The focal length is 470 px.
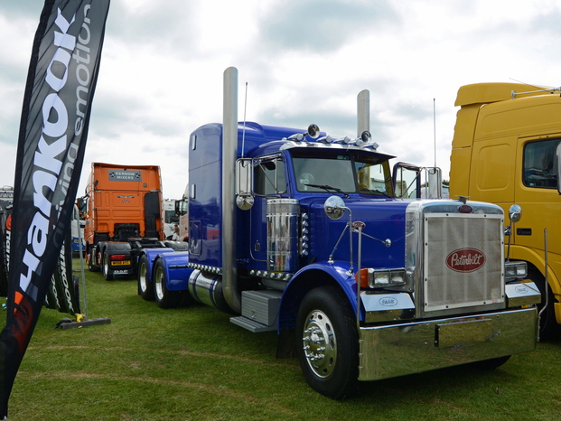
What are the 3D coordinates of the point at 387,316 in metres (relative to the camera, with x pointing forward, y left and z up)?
(3.79, -0.85, -0.85)

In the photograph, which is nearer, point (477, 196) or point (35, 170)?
point (35, 170)

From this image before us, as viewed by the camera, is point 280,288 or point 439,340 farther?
point 280,288

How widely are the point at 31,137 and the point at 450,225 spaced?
11.0 feet

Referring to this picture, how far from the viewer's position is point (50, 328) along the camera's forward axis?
22.1 feet

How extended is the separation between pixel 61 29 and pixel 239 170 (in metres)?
2.27

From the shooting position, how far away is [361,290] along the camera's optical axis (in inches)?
157

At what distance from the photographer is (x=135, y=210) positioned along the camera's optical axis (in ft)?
49.1

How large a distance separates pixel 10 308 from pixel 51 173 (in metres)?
0.92

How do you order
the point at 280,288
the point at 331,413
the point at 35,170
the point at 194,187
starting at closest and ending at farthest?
1. the point at 35,170
2. the point at 331,413
3. the point at 280,288
4. the point at 194,187

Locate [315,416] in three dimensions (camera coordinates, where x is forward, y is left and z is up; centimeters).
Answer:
(376, -28, -164)

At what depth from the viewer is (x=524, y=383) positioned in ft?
14.9

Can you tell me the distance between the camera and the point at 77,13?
3.39 meters

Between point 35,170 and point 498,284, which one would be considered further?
point 498,284

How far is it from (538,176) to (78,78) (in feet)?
17.5

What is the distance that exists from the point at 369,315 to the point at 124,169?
12.6 meters

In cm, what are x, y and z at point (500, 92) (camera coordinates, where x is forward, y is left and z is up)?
(658, -304, 163)

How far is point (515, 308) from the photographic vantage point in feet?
15.7

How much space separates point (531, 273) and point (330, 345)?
336 cm

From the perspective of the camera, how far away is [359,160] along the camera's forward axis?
562 cm

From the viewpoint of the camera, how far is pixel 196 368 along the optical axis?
4973 millimetres

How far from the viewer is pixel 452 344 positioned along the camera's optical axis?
3.96 m

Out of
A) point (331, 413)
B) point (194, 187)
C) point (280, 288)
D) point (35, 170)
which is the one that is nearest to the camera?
point (35, 170)
